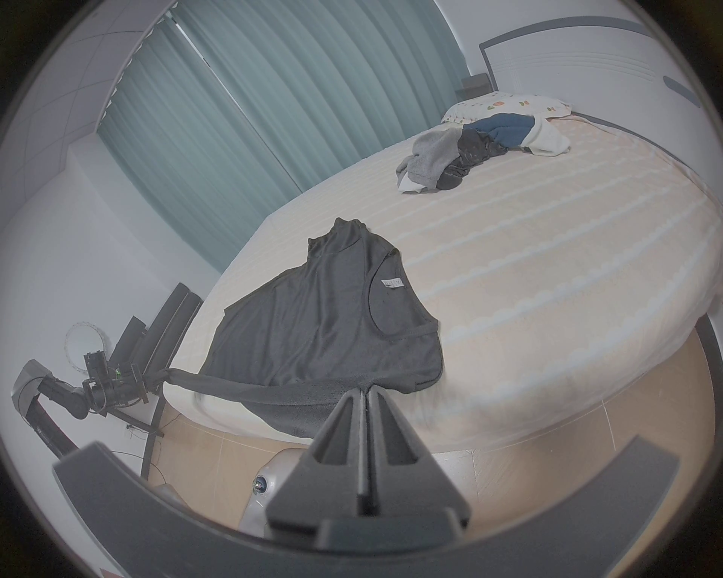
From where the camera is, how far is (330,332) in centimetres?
30.2

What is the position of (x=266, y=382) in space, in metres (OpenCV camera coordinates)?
(-0.164, 0.161, 0.297)

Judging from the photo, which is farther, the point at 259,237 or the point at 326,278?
the point at 259,237

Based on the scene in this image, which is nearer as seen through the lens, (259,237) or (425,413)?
(425,413)

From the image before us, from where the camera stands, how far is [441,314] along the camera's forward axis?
238mm

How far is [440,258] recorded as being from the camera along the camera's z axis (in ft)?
0.973

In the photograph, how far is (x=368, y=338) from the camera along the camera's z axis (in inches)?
10.29

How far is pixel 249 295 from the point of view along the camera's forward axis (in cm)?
56.6

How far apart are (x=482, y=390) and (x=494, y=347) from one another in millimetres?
47

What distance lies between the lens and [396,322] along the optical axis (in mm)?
258

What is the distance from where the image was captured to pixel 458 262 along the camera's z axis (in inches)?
10.81

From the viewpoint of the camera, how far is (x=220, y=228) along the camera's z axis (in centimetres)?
185.5

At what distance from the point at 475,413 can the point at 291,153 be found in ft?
6.108

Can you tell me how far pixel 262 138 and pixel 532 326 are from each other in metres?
1.956

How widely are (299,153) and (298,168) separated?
0.129 metres

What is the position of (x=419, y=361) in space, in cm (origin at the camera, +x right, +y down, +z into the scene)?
(6.6, 8.2, 21.1)

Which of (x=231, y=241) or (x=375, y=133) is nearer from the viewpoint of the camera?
(x=375, y=133)

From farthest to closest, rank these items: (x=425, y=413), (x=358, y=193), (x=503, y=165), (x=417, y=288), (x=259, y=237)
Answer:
(x=259, y=237) > (x=358, y=193) > (x=503, y=165) > (x=417, y=288) > (x=425, y=413)

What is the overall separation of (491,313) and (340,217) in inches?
20.83

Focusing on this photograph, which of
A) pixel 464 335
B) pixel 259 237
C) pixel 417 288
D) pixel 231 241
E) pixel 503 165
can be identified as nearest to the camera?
pixel 464 335

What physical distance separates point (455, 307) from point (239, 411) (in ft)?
1.357

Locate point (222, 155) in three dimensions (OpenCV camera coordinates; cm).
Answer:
(-125.6, -120.2, 130.4)

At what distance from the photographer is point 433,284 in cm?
27.3
